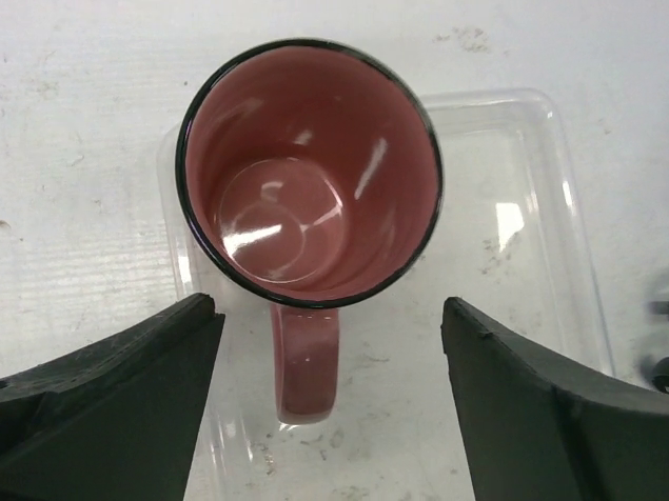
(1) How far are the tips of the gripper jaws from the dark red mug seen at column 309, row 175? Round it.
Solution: I'd put it at 12 cm.
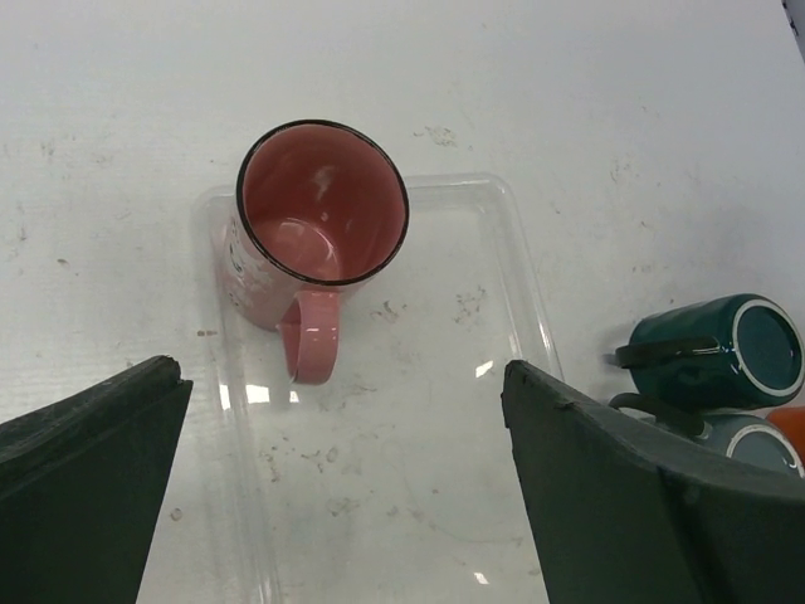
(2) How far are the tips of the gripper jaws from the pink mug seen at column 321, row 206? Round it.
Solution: I'd put it at 22 cm.
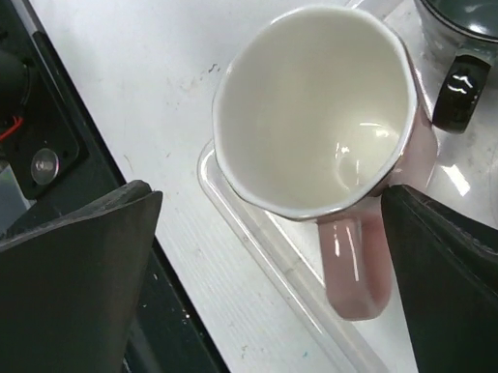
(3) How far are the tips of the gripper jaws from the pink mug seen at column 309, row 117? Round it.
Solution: I'd put it at 6 cm.
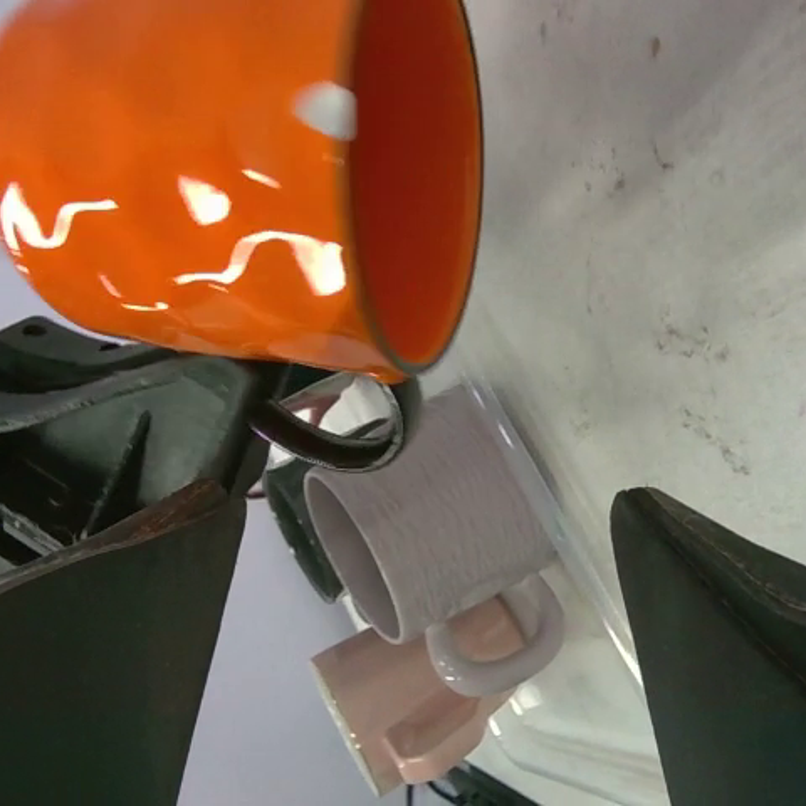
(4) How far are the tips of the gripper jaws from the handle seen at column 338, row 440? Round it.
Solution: I'd put it at 5 cm.
